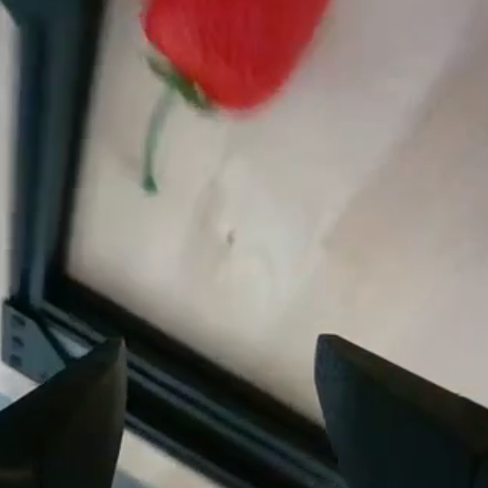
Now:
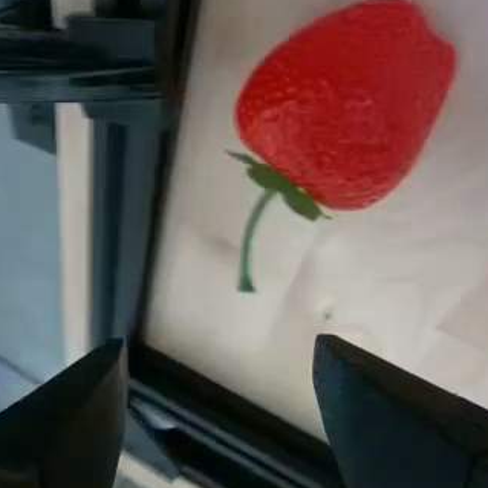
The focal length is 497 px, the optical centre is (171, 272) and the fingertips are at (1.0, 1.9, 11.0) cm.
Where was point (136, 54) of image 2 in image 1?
out of view
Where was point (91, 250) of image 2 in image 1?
[12, 166]
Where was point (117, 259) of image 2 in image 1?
[37, 182]
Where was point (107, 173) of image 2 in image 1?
[30, 78]
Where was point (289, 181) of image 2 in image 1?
[188, 78]
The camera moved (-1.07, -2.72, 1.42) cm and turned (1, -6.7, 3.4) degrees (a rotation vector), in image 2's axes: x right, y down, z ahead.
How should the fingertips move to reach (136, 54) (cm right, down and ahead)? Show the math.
In image 1: out of view, so can't triangulate
Depth by eye ≈ 11.4 cm
Right of the camera = (x − centre x) × depth ÷ focal length = (136 − 171) × 11.4 ÷ 497 = -0.8 cm
Down from the camera = (y − centre y) × depth ÷ focal length = (54 − 272) × 11.4 ÷ 497 = -5.0 cm
From the fingertips = (right, down, depth) − fingertips = (-0.8, -5.0, 11.4) − (1.0, 1.9, 11.0) = (-1.8, -6.9, 0.4) cm
If I closed now, would that point be between the fingertips? no
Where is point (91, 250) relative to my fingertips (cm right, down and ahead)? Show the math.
In image 1: (12, 166)
Lens distortion: small
With the camera's turn undone = (12, 166) rotated by (-1, 6.7, -3.4) degrees = (69, 186)
Disparity in y = 186 − 250 = -64 px
Pixels from centre = 186 − 272 = -86 px
Depth = (focal length × move down − pixels from centre × move ahead) ÷ disparity = (497 × (-2.72) − (-86) × 1.42) ÷ (-64) = (-1351.84 − (-122.12)) ÷ (-64) = -1229.72 ÷ (-64) = 19.2 cm
Right of the camera = (x − centre x) × depth ÷ focal length = (91 − 171) × 19.2 ÷ 497 = -3.1 cm
Down from the camera = (y − centre y) × depth ÷ focal length = (250 − 272) × 19.2 ÷ 497 = -0.8 cm
From the fingertips = (right, down, depth) − fingertips = (-3.1, -0.8, 19.2) − (1.0, 1.9, 11.0) = (-4.1, -2.7, 8.2) cm
If I closed now, would that point be between the fingertips? no
